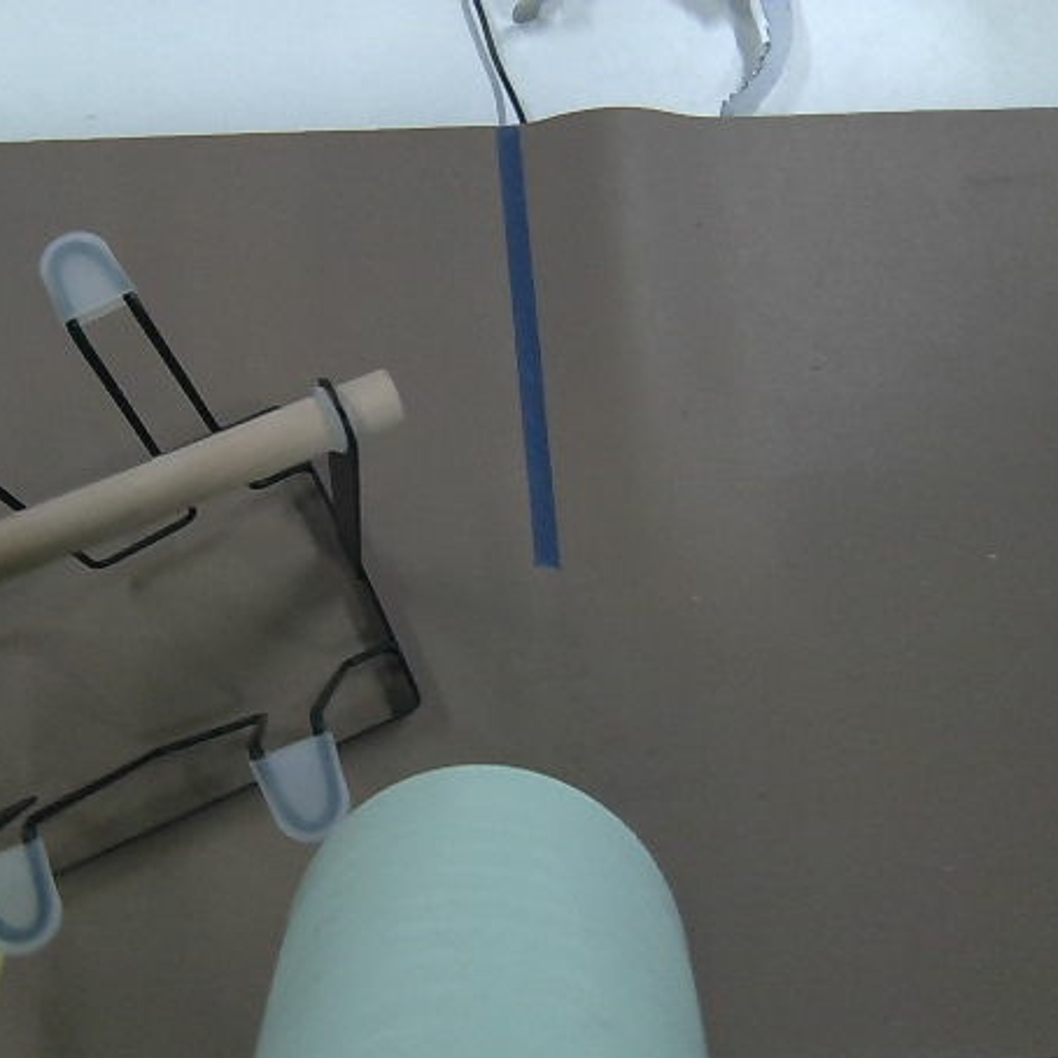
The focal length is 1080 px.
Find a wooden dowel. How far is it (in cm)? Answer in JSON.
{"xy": [5, 548], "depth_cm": 24.2}
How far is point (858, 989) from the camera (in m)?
0.407
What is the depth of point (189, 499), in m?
0.251
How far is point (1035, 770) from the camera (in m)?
0.426
